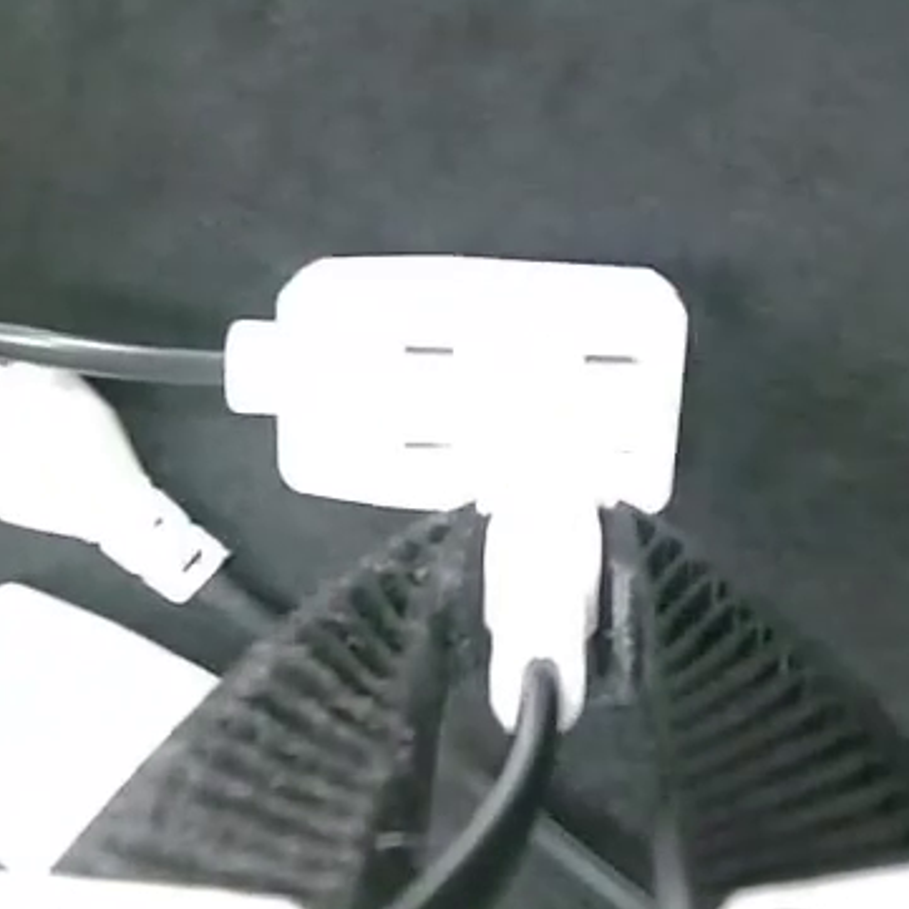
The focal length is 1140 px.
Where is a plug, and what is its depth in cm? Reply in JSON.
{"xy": [41, 457], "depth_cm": 15.7}
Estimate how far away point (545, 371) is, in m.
0.140
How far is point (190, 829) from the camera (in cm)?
8.5
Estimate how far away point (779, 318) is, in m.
0.157
